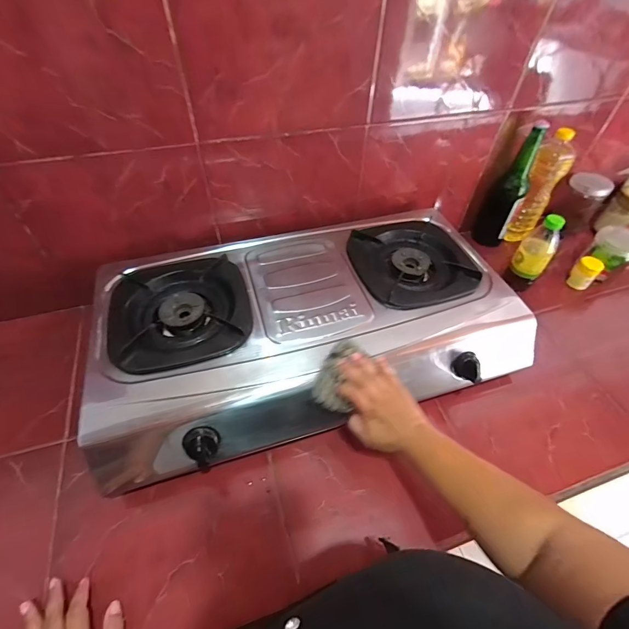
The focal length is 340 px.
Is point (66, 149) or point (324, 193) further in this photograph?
point (324, 193)

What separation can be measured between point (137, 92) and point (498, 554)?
71.4 cm

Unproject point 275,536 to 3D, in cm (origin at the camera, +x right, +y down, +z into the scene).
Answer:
(-5.3, 30.5, 47.3)

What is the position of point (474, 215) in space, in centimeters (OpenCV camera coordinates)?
(42.2, -26.2, 90.6)

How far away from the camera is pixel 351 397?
476 mm

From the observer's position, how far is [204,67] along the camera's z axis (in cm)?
48.2

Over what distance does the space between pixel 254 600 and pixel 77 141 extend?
0.677 metres

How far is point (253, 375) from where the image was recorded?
558 mm

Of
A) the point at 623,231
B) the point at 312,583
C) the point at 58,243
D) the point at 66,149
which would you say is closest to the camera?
the point at 312,583

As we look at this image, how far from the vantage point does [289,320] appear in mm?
557

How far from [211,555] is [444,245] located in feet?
2.122

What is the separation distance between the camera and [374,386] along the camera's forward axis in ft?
1.584

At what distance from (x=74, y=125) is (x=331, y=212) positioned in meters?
0.460

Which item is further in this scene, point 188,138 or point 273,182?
point 273,182

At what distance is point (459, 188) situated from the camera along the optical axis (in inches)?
33.18

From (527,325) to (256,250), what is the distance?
1.672 feet

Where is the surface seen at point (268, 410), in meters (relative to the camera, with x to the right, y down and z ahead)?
(-0.075, 0.157, 0.565)

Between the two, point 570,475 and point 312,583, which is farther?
point 570,475

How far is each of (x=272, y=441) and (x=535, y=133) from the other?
0.802m

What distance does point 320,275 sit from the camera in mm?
636

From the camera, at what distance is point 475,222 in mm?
923

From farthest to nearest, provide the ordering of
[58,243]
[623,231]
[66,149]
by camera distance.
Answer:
[623,231], [58,243], [66,149]

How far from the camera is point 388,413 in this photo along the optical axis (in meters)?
0.467
